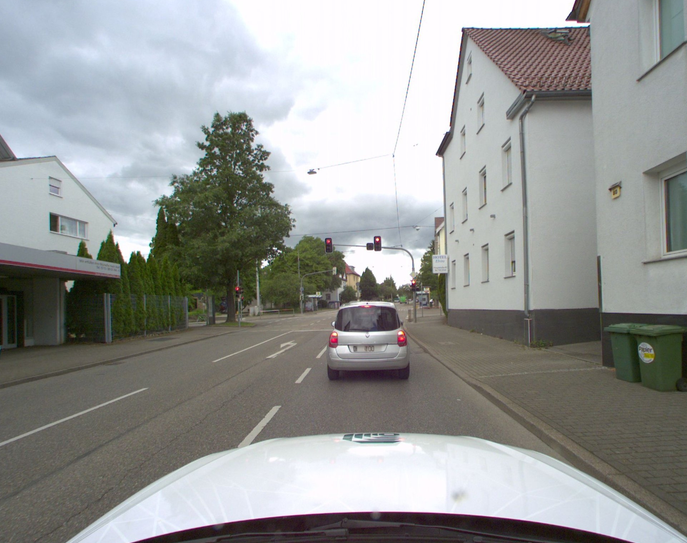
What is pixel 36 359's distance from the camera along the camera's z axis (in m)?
11.1

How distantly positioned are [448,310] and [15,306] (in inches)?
769

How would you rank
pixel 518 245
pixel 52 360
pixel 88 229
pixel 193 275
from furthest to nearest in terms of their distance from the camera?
pixel 88 229, pixel 193 275, pixel 52 360, pixel 518 245

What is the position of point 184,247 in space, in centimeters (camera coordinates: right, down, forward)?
(-1417, -204, 3259)

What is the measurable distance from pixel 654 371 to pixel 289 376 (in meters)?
6.25

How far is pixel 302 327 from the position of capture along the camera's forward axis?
23.9 metres

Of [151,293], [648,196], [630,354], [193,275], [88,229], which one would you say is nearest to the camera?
[630,354]

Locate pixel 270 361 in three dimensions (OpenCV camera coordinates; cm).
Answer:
(-191, 239, 921)

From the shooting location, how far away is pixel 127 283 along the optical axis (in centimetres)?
1706

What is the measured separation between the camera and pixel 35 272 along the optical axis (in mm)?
13115

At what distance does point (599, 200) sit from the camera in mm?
6673

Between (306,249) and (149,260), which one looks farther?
(306,249)

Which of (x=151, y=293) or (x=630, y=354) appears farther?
(x=151, y=293)

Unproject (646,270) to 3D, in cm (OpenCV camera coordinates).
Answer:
(508, -2, 547)

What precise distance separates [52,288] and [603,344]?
19.8 m

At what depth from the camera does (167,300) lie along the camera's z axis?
20.5 meters

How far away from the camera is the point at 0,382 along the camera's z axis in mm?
8062

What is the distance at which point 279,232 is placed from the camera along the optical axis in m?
28.5

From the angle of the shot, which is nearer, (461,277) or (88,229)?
(461,277)

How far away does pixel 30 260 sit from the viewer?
11.8 meters

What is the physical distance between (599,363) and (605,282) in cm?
163

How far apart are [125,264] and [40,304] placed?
11.8 ft

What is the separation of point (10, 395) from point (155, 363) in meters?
3.41
